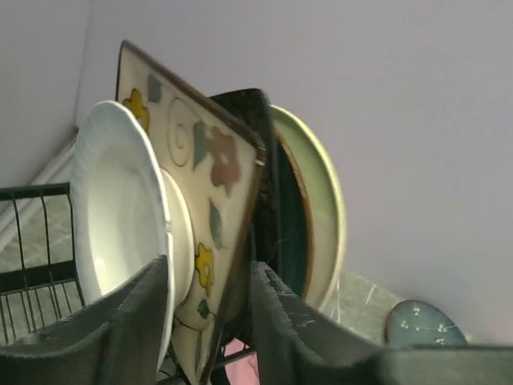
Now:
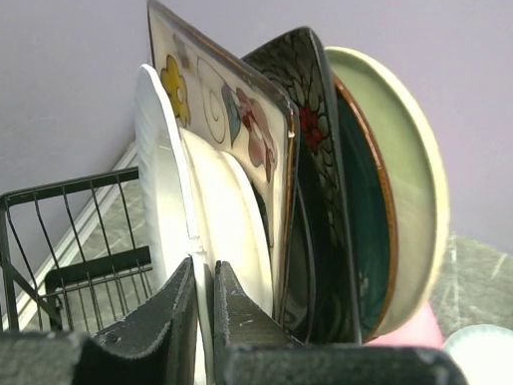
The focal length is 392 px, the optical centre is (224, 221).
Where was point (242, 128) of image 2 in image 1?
[208, 156]
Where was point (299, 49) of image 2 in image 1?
[251, 103]
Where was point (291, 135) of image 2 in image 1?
[261, 163]
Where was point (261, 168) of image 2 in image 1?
[221, 187]
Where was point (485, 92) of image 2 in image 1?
[365, 152]
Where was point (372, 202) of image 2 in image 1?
[295, 221]
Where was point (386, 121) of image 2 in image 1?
[305, 163]
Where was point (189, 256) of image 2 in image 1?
moved
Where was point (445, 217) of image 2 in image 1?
[343, 237]
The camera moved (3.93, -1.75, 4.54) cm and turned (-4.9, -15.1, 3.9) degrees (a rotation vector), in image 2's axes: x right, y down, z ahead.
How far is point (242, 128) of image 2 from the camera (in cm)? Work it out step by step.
Match in image 1: (208, 156)
Lens distortion: small
With the camera's turn undone = (208, 156) rotated by (4.9, 15.1, -3.9) degrees = (308, 117)
Parallax in x = 308 - 242 = 66 px
Pixels from centre = 308 - 224 = 84 px
Depth = (focal length · move right - pixels from centre · move ahead) / parallax = (392 · 3.93 - 84 · 4.54) / 66 = (1540.56 - 381.36) / 66 = 1159.2 / 66 = 17.6 cm
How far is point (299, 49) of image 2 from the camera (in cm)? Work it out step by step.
Match in image 1: (251, 103)
Lens distortion: small
With the camera's turn undone = (251, 103) rotated by (4.9, 15.1, -3.9) degrees = (352, 52)
Parallax in x = 352 - 299 = 53 px
Pixels from centre = 352 - 224 = 128 px
Depth = (focal length · move right - pixels from centre · move ahead) / parallax = (392 · 3.93 - 128 · 4.54) / 53 = (1540.56 - 581.12) / 53 = 959.44 / 53 = 18.1 cm
